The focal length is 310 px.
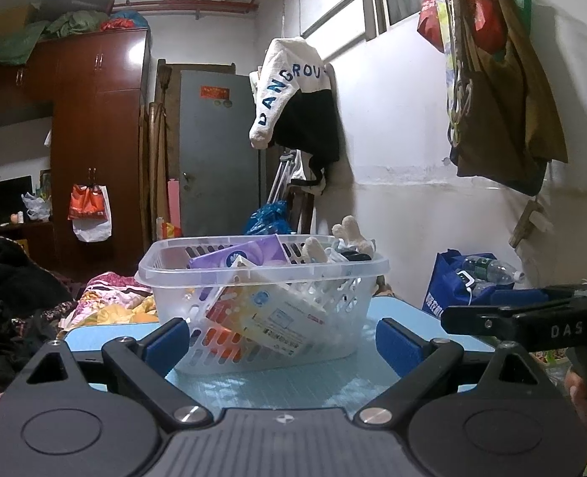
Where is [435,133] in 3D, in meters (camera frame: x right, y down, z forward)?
(0.478, -0.356, 0.940)

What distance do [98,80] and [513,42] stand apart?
2558mm

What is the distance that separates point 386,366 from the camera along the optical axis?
1.121 ft

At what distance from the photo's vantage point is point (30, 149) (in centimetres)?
204.9

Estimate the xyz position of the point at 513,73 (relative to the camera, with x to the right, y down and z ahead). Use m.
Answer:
(0.470, -0.355, 0.475)

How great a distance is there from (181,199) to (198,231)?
321mm

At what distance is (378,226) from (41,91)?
2.629 meters

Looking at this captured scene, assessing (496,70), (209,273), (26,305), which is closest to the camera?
(209,273)

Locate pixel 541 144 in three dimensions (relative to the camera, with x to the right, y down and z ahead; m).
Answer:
(0.505, -0.195, 0.468)

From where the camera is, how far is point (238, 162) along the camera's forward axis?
107.30 inches

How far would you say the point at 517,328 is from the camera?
0.405 feet

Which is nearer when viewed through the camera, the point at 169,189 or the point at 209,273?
the point at 209,273

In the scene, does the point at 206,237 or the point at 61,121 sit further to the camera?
the point at 61,121

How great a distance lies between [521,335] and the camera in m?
0.120

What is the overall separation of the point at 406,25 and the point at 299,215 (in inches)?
47.60

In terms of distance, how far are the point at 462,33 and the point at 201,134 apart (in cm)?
236.2

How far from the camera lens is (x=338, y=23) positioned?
4.496 feet

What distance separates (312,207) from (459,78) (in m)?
1.310

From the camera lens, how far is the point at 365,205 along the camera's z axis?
1359 mm

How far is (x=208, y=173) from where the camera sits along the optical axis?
2.629 meters

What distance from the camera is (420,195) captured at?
1040mm

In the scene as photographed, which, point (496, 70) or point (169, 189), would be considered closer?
point (496, 70)

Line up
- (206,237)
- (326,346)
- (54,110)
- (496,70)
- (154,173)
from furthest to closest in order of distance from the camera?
1. (154,173)
2. (54,110)
3. (496,70)
4. (206,237)
5. (326,346)
